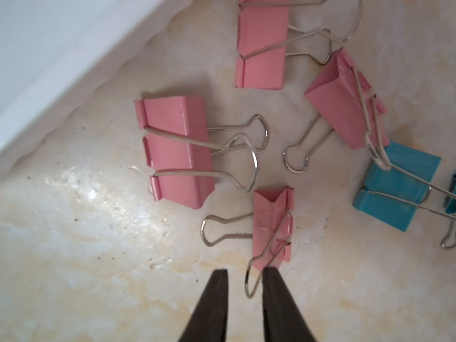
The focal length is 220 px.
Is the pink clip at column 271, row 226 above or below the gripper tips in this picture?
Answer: In the picture, the pink clip at column 271, row 226 is above the gripper tips.
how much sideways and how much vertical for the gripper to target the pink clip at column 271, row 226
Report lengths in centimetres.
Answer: It needs 1.6 centimeters to the right and 0.0 centimeters up.
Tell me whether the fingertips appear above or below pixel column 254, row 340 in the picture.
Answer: In the picture, the fingertips are above pixel column 254, row 340.
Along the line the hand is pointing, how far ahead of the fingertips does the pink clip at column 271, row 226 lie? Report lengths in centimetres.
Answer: Estimated 3.6 centimeters.
